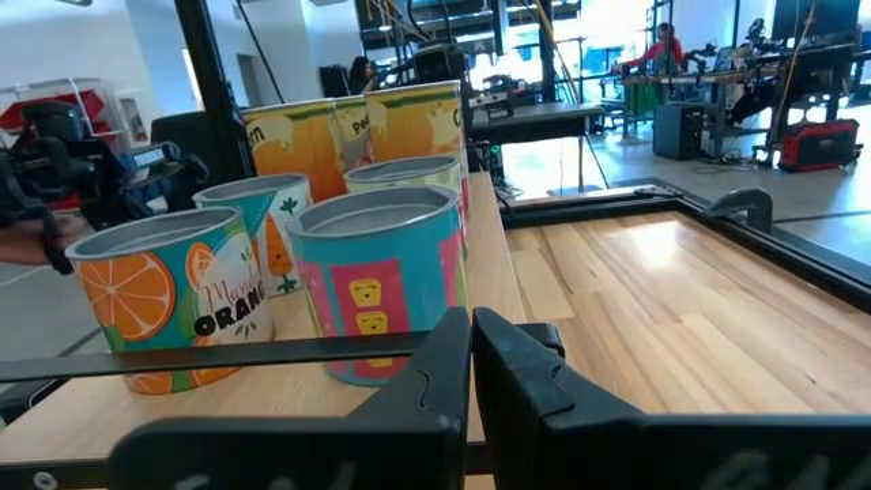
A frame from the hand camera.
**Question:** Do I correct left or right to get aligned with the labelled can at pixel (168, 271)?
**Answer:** left

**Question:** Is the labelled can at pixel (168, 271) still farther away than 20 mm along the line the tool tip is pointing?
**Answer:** yep

